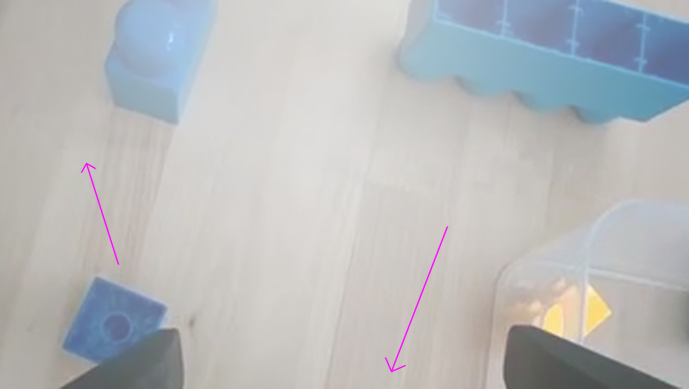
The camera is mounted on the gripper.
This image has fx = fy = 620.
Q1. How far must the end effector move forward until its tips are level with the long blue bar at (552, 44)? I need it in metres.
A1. 0.189

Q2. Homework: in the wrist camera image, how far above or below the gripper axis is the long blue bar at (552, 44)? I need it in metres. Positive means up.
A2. 0.051

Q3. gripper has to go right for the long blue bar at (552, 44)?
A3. Yes

